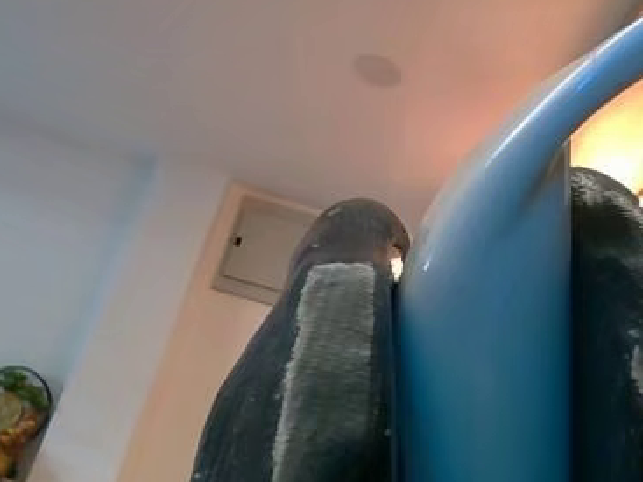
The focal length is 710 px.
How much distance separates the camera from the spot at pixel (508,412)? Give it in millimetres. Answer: ~71 millimetres
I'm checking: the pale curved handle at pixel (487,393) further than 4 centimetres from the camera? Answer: yep
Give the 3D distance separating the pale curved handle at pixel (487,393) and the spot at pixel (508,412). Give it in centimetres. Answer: ~0.3 centimetres
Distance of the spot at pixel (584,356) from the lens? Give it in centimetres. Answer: ~6.8 centimetres
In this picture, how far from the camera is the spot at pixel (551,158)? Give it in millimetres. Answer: ~72 millimetres
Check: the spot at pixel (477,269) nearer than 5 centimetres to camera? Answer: nope
